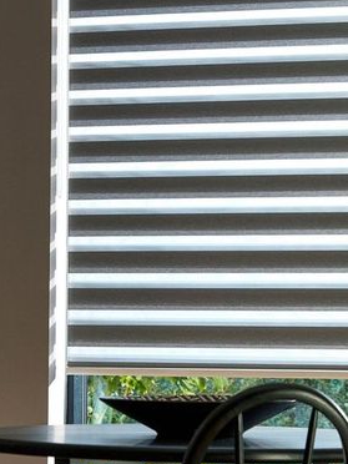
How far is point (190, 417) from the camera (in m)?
2.727
